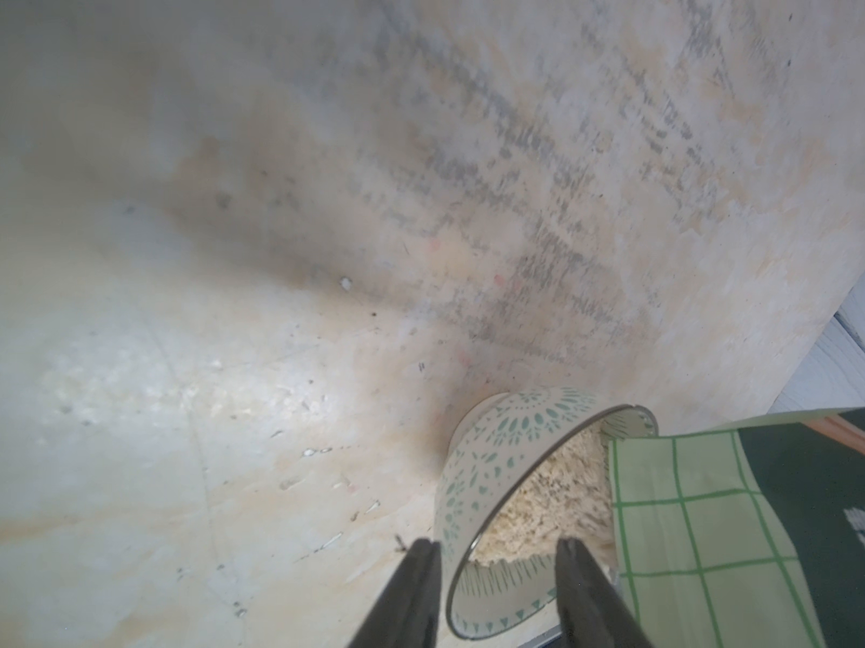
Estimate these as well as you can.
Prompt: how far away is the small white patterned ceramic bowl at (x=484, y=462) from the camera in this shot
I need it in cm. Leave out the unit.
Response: 13.3

